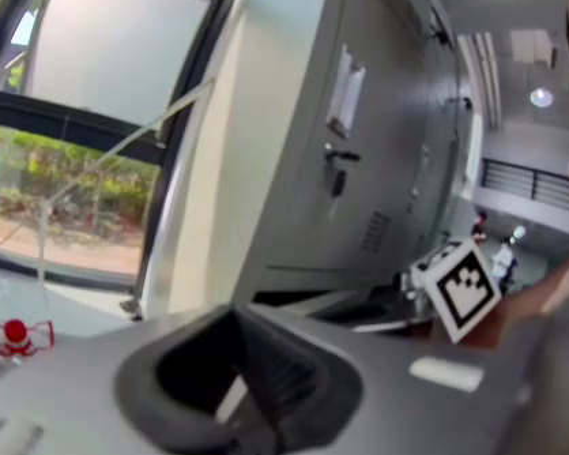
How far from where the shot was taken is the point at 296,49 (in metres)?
0.18

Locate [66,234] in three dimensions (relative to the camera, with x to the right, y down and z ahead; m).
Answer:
(-0.961, 0.068, 0.592)

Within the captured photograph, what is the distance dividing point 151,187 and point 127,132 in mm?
273

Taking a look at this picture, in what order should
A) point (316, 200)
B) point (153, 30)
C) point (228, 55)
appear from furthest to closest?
point (153, 30), point (228, 55), point (316, 200)

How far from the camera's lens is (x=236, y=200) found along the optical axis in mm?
231

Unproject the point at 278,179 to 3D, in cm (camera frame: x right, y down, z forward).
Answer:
(-0.5, -4.4, 18.7)

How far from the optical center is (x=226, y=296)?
21.0 cm

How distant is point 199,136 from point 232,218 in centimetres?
33.3

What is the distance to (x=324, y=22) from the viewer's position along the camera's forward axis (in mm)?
160

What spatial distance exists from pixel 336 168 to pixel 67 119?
2.776 feet

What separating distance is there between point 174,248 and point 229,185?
30.8 centimetres

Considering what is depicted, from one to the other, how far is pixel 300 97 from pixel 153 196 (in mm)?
738

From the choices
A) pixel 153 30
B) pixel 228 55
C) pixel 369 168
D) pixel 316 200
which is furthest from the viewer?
pixel 153 30

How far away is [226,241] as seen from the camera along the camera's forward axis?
0.758ft

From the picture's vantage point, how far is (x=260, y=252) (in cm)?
20.3

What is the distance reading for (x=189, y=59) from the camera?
22.83 inches

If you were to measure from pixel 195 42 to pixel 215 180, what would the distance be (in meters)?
0.75

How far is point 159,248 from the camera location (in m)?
0.66

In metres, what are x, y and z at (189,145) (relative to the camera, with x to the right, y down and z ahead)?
(-0.269, -0.241, 0.518)

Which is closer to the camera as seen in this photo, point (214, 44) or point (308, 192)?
point (308, 192)

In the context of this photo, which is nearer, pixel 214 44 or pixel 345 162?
pixel 345 162

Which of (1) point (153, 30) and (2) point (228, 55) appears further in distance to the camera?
(1) point (153, 30)

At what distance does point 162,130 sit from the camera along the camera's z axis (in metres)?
0.62
